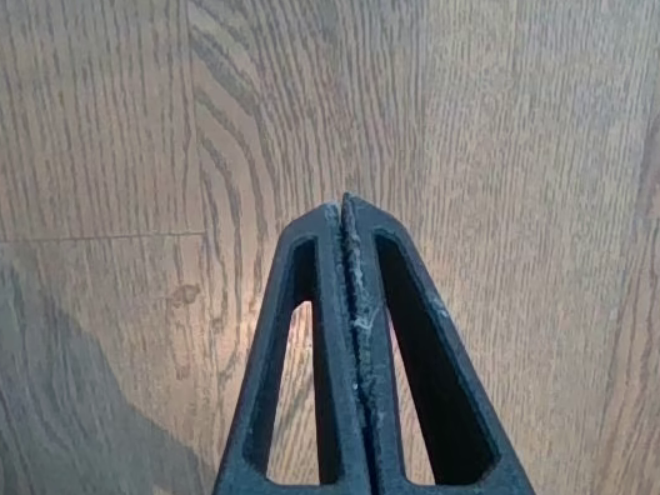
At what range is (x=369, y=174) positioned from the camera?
1.506 feet

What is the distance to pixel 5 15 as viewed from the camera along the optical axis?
1.365 ft

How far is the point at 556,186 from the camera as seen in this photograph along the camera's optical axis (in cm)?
46.6

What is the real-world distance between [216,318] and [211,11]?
18.1 cm

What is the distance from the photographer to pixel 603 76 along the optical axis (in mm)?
444

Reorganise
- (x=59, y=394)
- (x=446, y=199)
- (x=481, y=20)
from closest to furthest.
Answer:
(x=481, y=20) → (x=446, y=199) → (x=59, y=394)

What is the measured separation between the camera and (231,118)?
44.3 centimetres

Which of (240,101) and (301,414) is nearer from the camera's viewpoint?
(240,101)

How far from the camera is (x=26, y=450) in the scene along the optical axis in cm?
52.0

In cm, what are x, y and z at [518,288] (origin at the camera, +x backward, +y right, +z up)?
(-48.9, 11.1, -2.5)

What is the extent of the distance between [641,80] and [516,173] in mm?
81

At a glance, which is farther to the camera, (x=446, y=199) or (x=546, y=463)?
(x=546, y=463)

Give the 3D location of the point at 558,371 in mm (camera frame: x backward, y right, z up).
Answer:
(-512, 142, -79)

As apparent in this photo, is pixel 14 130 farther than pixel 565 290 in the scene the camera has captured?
No

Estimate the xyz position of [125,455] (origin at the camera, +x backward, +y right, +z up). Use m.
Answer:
(-0.525, -0.138, -0.140)

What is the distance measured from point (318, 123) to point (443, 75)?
0.07 m

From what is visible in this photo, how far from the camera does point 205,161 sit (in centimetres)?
45.2

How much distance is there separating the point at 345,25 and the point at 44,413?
30.9 centimetres

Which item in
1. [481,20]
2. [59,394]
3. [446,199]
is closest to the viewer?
[481,20]

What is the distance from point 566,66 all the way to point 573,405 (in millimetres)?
216

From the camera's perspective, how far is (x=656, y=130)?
457mm

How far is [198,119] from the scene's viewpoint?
44.3 centimetres

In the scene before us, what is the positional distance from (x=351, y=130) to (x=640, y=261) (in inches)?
7.48
